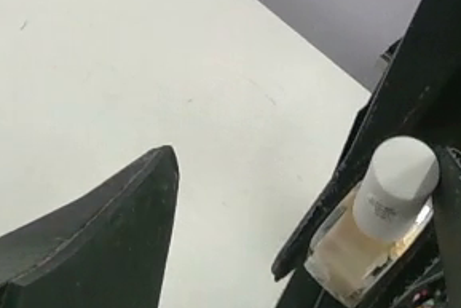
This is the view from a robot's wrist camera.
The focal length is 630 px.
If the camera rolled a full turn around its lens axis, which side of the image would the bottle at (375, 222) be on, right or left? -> right
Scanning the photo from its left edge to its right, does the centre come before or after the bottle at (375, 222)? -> before
